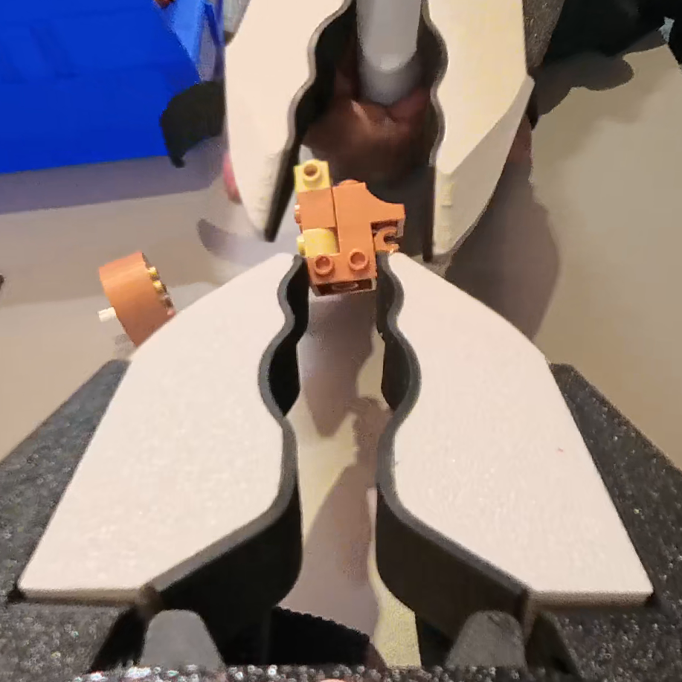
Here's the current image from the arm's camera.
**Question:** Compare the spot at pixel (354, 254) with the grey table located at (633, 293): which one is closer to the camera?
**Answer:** spot at pixel (354, 254)

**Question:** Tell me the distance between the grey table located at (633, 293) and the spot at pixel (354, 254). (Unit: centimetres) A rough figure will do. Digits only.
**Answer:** 14

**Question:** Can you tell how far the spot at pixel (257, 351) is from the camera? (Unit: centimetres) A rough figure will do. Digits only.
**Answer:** 10

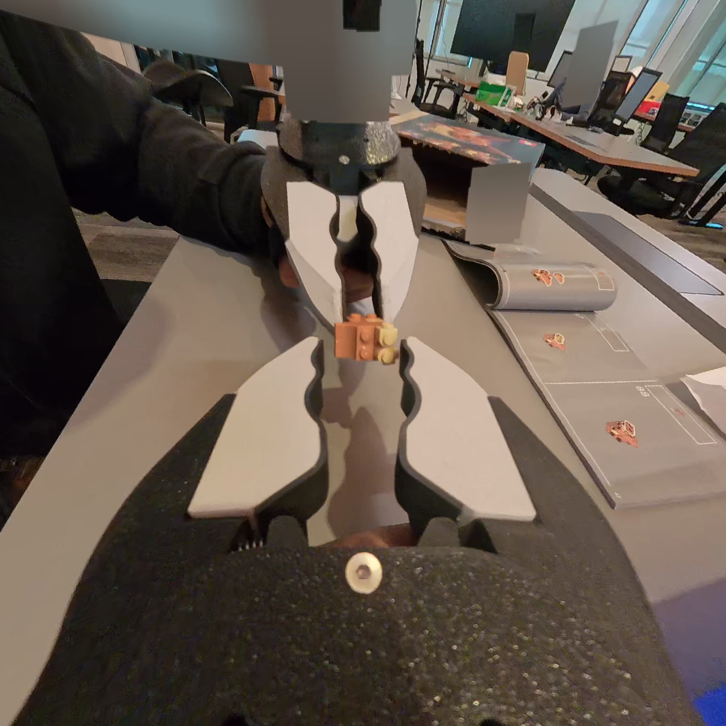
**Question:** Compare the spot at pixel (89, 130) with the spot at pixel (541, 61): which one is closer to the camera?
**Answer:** spot at pixel (89, 130)

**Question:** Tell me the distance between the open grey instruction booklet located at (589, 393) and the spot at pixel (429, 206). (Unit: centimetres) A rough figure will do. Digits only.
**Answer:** 36

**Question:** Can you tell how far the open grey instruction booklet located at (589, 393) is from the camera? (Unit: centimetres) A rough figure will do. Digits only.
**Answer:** 25

